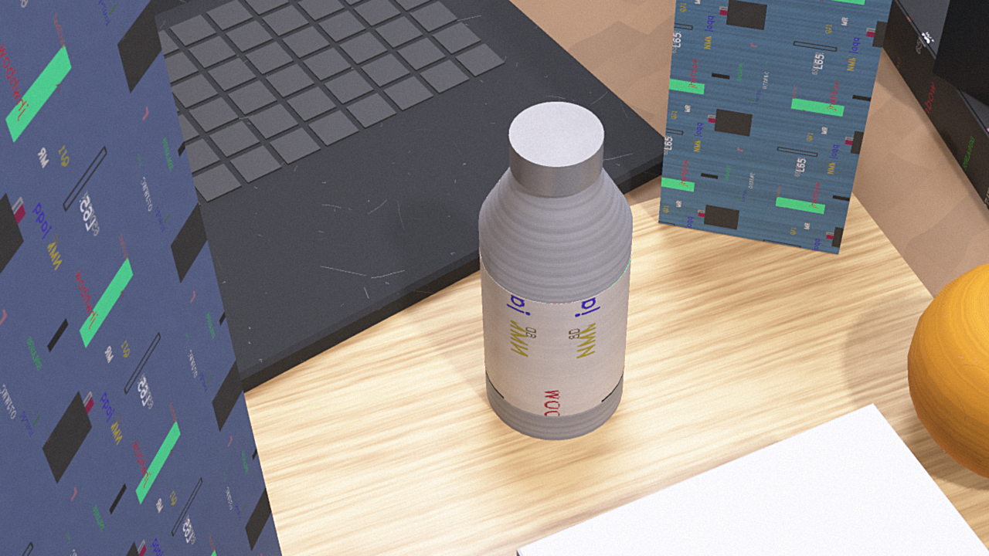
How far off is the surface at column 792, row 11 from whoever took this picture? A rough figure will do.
about 54 cm

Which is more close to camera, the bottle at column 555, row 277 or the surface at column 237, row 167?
the bottle at column 555, row 277

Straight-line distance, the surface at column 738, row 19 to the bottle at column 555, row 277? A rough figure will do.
about 12 cm

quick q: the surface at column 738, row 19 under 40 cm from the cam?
nope

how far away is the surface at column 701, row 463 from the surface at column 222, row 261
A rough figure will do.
about 21 cm

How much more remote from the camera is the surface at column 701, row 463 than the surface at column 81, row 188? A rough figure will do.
about 24 cm

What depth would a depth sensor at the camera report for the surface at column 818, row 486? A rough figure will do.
about 48 cm

